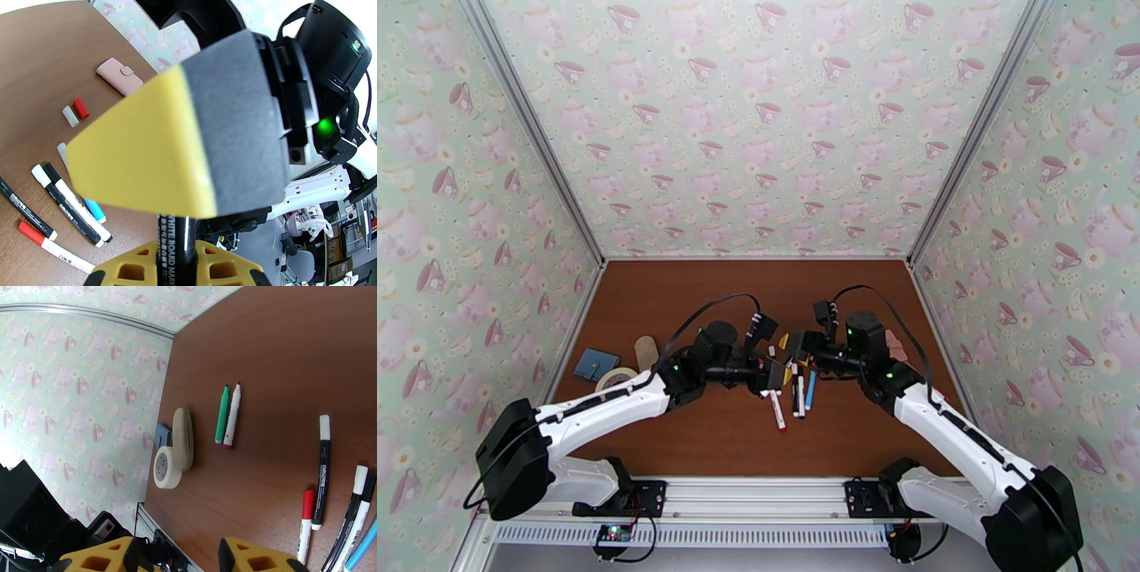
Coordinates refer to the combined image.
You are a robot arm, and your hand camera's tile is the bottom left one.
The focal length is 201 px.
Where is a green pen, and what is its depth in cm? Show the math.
Pixel: (222, 414)
Edge pixels: (218, 444), (228, 385)
Span in the image = √((228 − 218)² + (444 − 385)²) = 60 px
Physical span ≈ 12.1 cm
Distance = focal length × physical span / span in the image = 201 × 12.1 / 60 = 40.5 cm
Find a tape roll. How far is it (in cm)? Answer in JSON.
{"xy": [166, 467], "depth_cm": 54.0}
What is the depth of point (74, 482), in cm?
65.3
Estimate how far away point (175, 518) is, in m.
0.510
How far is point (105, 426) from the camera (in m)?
0.695
